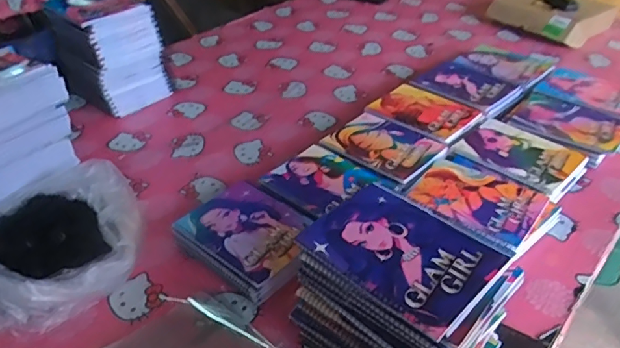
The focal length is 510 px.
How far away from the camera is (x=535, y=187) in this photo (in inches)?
35.20

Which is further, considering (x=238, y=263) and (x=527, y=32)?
(x=527, y=32)

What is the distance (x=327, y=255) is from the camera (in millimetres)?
569

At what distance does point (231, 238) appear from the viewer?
784 millimetres

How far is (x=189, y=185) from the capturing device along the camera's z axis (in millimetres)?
975

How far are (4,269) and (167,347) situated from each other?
243 mm

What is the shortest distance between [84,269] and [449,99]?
81.9cm

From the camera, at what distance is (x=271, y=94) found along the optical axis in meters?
1.268

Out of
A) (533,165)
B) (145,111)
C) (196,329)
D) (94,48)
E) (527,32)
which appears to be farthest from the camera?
(527,32)

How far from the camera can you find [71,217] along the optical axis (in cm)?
76.4

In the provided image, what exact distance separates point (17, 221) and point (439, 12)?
4.710 feet

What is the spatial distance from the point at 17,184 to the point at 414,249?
26.68 inches

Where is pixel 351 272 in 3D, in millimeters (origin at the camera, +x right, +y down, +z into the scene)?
(45, 107, 551)

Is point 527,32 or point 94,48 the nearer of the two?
point 94,48

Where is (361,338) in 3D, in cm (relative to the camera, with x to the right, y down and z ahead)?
(5.9, 18.7, 57.6)

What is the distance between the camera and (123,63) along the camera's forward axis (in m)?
1.139

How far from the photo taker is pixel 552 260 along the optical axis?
2.615 ft

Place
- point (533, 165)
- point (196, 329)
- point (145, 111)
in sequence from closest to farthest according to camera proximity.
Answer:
point (196, 329), point (533, 165), point (145, 111)

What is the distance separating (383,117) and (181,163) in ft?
1.406

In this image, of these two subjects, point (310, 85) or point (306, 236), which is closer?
point (306, 236)

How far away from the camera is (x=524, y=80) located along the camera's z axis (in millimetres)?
1219

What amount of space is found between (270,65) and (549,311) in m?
0.972

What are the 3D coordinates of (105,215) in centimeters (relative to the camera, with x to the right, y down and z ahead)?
(-30.7, 6.2, 76.3)
